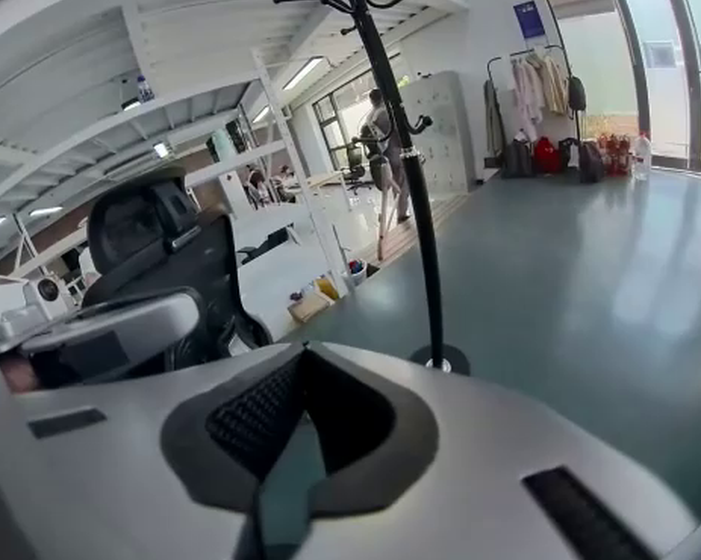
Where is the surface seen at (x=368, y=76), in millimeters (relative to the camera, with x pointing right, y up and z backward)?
(596, 4250, -3755)

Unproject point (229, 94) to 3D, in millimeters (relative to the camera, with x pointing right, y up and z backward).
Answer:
(-738, 1174, -1018)

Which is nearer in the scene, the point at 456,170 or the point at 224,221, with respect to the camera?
the point at 224,221

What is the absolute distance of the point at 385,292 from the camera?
5.660 feet

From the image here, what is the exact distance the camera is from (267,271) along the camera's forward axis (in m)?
1.595

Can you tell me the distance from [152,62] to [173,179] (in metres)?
2.835

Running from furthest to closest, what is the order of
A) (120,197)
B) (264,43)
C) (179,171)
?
(264,43), (179,171), (120,197)

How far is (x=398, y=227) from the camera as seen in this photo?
2807 millimetres

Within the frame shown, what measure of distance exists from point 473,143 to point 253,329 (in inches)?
155.89

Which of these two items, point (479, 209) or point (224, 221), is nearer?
point (224, 221)

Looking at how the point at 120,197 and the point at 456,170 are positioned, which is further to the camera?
the point at 456,170

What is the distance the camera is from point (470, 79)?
8.008ft

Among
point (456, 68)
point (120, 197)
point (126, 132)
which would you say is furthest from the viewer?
point (456, 68)

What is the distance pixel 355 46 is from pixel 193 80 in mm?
3096

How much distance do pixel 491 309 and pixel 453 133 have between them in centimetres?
286.6

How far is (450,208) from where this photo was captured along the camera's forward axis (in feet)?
9.220

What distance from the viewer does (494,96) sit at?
225.9 cm

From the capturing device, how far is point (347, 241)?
121.67 inches

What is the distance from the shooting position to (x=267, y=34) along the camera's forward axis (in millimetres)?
1755

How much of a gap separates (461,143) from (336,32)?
2.548m

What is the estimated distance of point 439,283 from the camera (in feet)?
2.675

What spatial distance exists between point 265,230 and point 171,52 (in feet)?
8.609

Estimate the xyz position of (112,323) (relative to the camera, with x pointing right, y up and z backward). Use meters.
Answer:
(-0.121, -0.030, -0.082)
